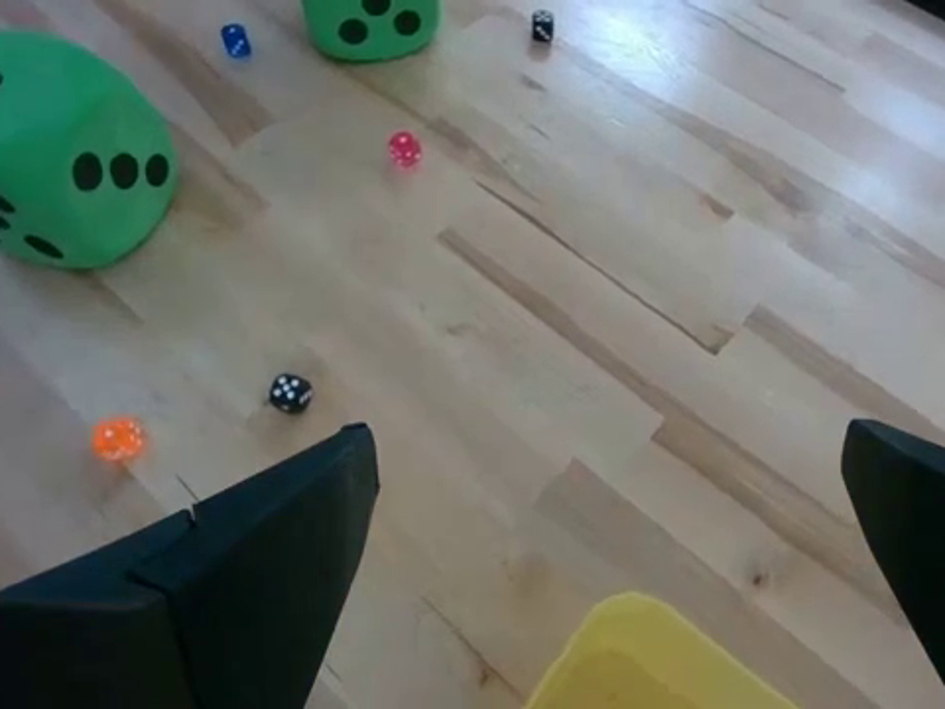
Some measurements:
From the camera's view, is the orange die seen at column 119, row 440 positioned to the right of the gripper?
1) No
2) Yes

1)

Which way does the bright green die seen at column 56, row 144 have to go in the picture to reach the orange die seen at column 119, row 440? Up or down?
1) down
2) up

1)

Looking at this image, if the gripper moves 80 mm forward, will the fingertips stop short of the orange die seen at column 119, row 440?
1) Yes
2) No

1)

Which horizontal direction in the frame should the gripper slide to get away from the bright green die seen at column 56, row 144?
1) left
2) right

2)

